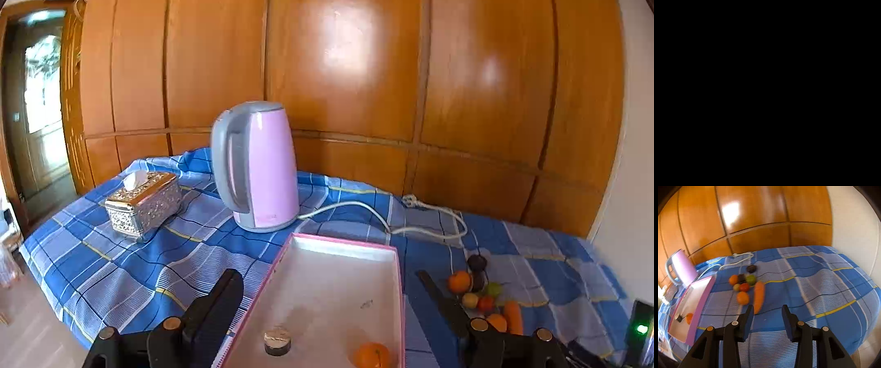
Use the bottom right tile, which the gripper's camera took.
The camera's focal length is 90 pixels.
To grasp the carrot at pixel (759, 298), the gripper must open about 0.028 m.
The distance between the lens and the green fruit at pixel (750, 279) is 0.269 m.
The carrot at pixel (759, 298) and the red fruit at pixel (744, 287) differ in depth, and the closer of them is the carrot.
